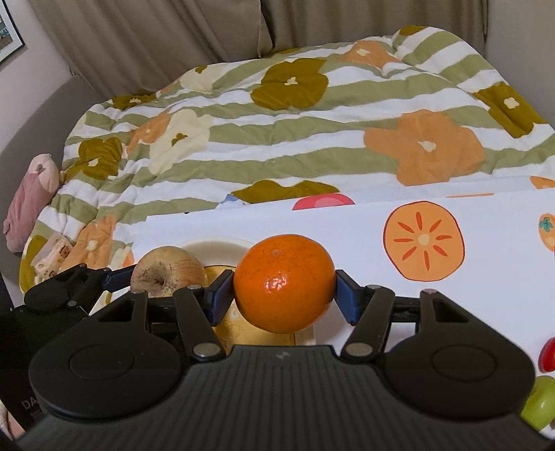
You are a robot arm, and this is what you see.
Distance of the plate at (215, 248) from the lens? roughly 0.238 metres
Say which is nearer to the lens: the white cloth at (486, 278) or the striped floral quilt at (312, 139). the white cloth
Guess how far the apple at (167, 272) is from the lens. roughly 0.190 metres
From where this photo was taken, how far away is the point at (99, 77)? roughly 1.057 metres
Quick one: depth of the point at (290, 192)? roughly 0.541 metres
Determine whether the point at (217, 121) or the point at (113, 268) is closer to the camera. the point at (113, 268)
Determine whether the point at (349, 85) is located at a distance greater than 1.4 metres from the camera. no
